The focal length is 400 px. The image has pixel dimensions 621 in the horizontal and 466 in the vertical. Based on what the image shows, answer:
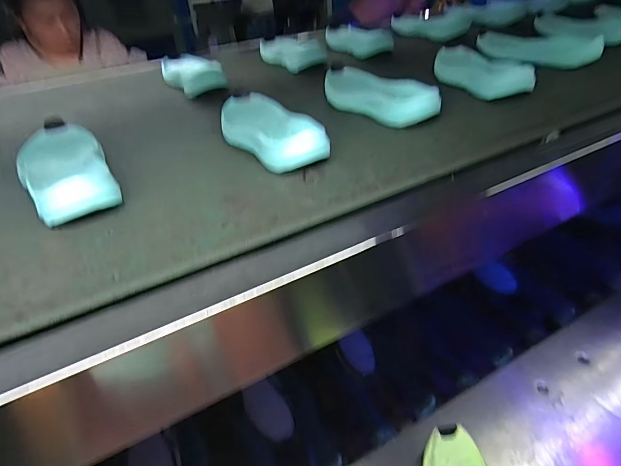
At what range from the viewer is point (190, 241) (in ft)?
1.128

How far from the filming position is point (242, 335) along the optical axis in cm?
63.3

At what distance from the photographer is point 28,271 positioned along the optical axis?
1.078 ft

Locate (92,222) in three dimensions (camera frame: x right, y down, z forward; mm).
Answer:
(-209, -10, 380)

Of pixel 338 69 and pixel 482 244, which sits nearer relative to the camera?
pixel 338 69

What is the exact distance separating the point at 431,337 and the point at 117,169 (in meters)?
0.610

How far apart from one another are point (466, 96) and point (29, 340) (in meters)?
0.620

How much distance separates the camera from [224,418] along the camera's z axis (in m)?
0.673

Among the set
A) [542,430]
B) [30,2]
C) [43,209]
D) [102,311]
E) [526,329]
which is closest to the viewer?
[102,311]

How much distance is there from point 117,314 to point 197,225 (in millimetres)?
109

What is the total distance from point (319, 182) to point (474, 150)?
188 mm

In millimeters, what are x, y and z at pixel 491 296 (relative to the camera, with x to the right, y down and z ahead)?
(377, 132, 828)

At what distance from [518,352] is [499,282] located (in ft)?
0.555

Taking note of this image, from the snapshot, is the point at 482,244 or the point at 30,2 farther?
the point at 30,2

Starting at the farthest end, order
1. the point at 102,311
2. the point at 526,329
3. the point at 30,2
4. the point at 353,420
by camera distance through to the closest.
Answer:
the point at 30,2, the point at 526,329, the point at 353,420, the point at 102,311

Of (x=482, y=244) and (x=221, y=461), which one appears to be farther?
(x=482, y=244)

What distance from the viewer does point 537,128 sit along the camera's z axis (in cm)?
49.1

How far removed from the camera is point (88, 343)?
257mm

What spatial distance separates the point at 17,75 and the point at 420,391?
55.22 inches

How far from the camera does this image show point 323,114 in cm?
57.9

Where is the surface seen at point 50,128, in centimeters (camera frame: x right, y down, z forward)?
(-32.8, -13.1, 50.0)

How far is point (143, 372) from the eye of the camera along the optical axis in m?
0.390

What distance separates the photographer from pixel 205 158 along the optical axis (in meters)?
0.484
